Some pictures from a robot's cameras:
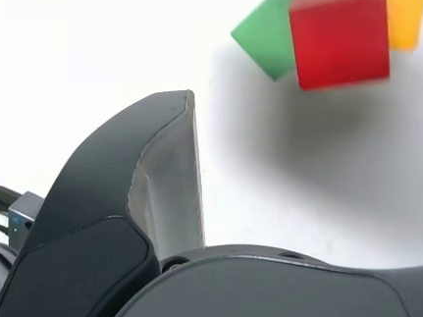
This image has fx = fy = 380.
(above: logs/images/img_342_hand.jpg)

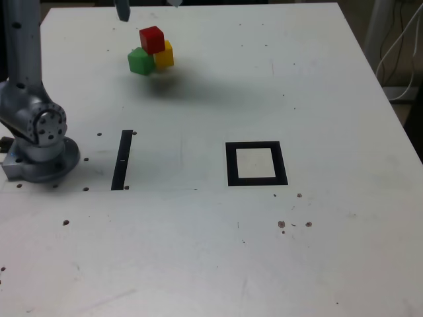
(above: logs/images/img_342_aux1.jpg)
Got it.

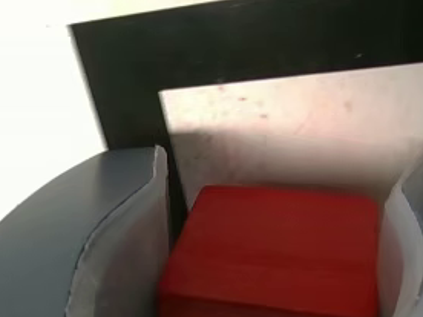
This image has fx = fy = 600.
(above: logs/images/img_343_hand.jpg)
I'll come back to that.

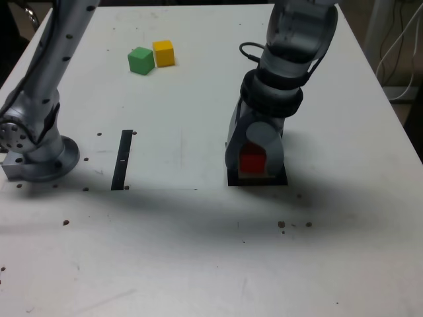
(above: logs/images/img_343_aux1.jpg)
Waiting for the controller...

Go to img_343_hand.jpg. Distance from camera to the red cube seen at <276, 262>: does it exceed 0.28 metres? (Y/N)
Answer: N.
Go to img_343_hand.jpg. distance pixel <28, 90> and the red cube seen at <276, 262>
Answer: 0.077 metres.
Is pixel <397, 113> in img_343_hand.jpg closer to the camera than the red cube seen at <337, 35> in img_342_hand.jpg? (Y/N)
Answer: Y.
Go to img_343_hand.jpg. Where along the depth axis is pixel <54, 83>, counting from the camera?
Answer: 0.146 metres.
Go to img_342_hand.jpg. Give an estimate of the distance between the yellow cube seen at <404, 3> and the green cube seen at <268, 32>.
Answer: 0.075 metres.
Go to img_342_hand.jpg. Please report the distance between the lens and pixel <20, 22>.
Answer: 0.294 metres.
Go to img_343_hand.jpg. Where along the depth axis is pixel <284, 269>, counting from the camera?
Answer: 0.115 metres.
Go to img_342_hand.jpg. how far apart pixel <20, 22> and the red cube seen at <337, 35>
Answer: 0.251 metres.
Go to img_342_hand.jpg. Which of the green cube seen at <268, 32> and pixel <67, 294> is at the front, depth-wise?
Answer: Pixel <67, 294>.
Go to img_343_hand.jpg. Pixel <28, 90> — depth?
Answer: 0.149 metres.
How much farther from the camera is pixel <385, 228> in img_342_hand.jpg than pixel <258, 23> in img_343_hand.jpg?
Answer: 0.181 metres.
